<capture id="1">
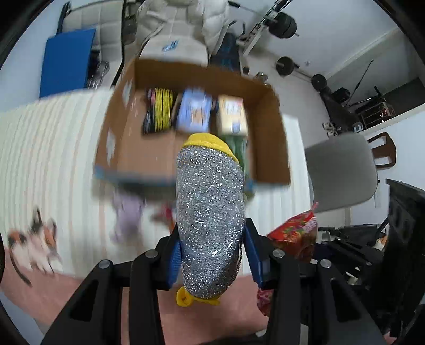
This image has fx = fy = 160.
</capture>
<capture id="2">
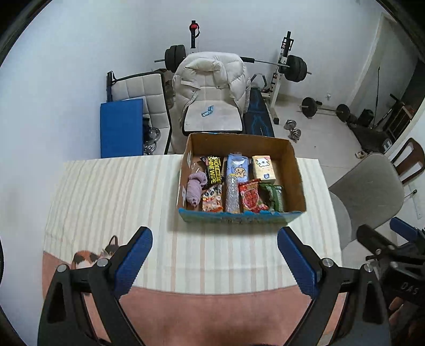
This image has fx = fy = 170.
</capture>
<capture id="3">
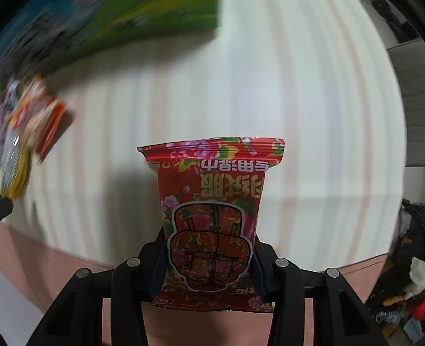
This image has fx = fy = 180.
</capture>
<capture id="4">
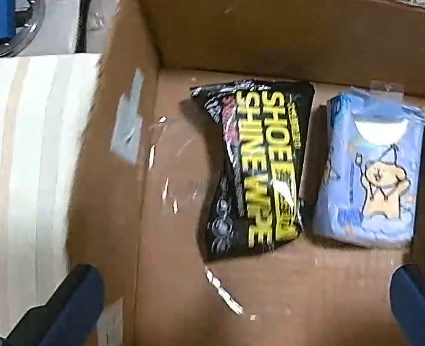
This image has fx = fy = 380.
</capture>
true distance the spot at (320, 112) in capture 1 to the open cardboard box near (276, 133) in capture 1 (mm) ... 2064
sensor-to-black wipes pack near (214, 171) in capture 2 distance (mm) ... 506
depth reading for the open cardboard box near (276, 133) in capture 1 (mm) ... 300
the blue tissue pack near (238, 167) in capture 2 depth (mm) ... 515
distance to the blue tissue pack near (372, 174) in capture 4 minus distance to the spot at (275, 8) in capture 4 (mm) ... 39
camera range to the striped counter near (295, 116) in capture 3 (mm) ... 134
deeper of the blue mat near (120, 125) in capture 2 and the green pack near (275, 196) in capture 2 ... blue mat
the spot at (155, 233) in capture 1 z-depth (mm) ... 294
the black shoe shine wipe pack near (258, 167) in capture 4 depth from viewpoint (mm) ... 227
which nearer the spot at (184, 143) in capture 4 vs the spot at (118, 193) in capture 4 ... spot at (118, 193) in capture 4
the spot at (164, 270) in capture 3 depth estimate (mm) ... 85
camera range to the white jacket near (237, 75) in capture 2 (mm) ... 1024
